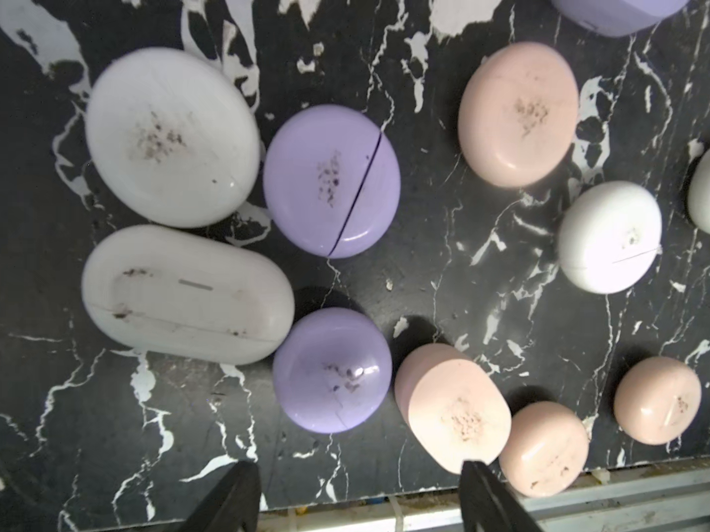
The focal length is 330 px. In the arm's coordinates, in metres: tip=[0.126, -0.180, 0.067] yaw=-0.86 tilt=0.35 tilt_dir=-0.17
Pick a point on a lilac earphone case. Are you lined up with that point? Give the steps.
Lilac earphone case: pixel (332, 368)
Spot straight below the gripper: (336, 401)
Gap right in the picture ≈ -0.001 m
Gap up in the picture ≈ 0.014 m
Picture right, in the arm's axes = (cos(yaw), sin(yaw)) = (cos(-0.86), sin(-0.86)) = (0.652, -0.758)
Picture up, in the arm's axes = (-sin(yaw), cos(yaw)) = (0.758, 0.652)
Move = gap right × picture right + gap up × picture up = -0.001 × (0.652, -0.758) + 0.014 × (0.758, 0.652) = (0.010, 0.010) m
Goal = tip + move = (0.126, -0.180) + (0.010, 0.010) = (0.136, -0.170) m
Length of the move = √(0.010² + 0.010²) = 0.014 m
Lined up (within 0.02 m)? 0.014 < 0.02, so yes
